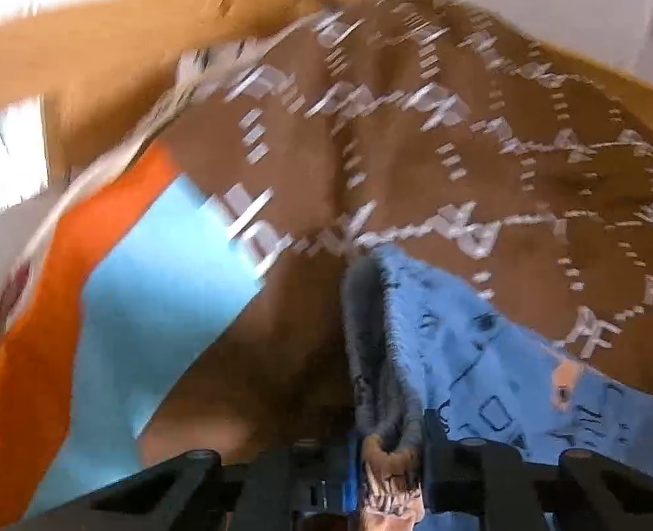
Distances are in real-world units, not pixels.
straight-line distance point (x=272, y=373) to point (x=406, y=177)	12 cm.
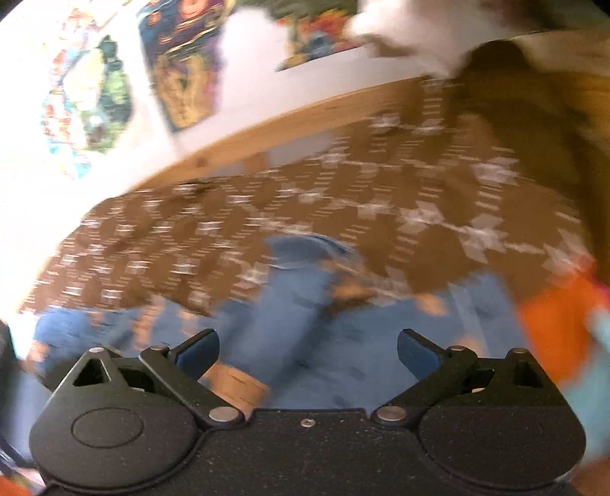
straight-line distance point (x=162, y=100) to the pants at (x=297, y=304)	58 cm.
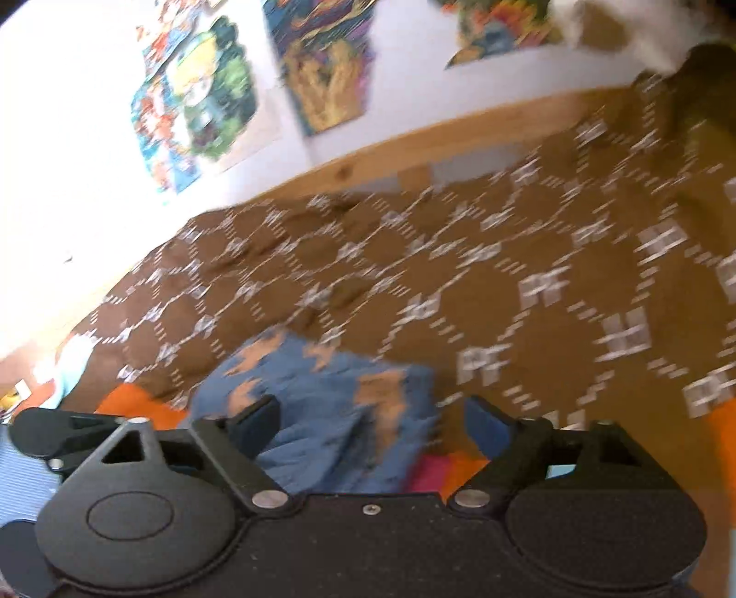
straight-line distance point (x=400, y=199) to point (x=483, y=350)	31 cm.
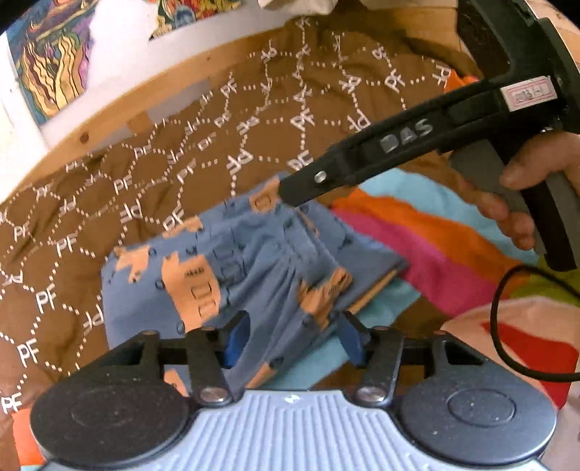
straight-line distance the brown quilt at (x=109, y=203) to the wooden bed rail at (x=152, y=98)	23 cm.
